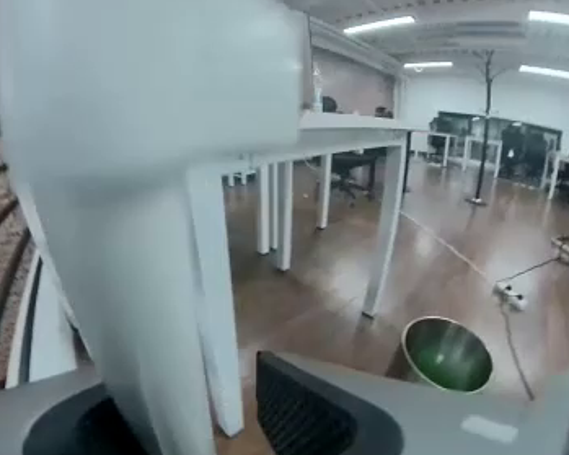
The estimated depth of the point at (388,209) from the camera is 34.7 inches.
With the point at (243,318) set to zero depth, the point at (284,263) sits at 13.7 inches.
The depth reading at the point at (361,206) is 92.3 inches.
